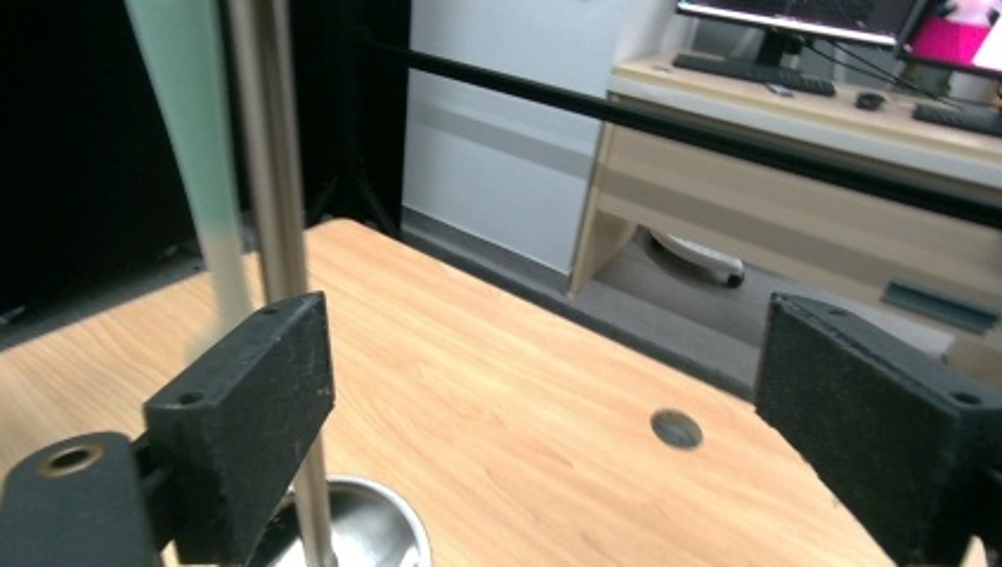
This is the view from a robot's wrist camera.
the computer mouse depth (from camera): 127.3 centimetres
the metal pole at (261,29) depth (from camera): 16.3 centimetres
